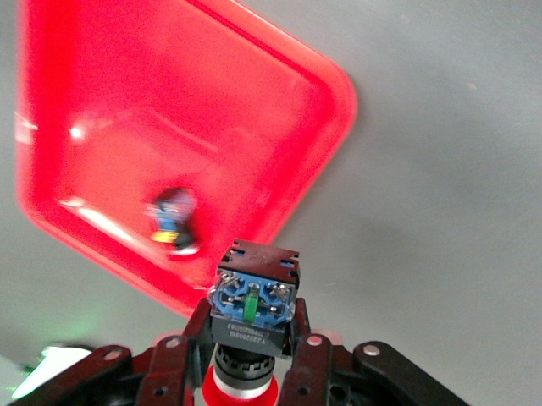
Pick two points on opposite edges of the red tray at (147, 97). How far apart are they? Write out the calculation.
Real size ≈ 27.1 cm
Edges: (20, 41), (291, 210)
Size in pixels = √((291 - 20)² + (210 - 41)²) = 319 px
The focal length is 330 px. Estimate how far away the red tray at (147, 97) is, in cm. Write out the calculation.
Depth = focal length · real size / size in pixels = 330 · 27.1 / 319 = 28.0 cm
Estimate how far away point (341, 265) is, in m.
0.33
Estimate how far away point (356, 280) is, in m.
0.34
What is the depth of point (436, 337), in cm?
34.4
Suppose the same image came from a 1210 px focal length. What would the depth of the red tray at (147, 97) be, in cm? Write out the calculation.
Depth = focal length · real size / size in pixels = 1210 · 27.1 / 319 = 102.8 cm
